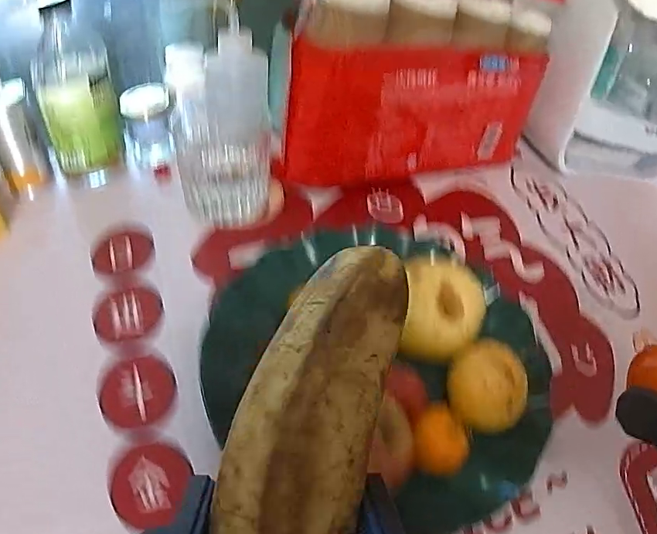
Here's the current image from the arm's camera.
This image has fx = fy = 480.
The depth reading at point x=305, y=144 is 40.6 cm.
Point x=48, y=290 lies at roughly 34.1 cm from the camera.
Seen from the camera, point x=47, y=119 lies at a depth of 37.3 cm.
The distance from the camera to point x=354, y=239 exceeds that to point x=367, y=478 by 26.3 cm.
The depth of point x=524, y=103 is 45.6 cm.
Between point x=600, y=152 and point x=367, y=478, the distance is 57.7 cm.
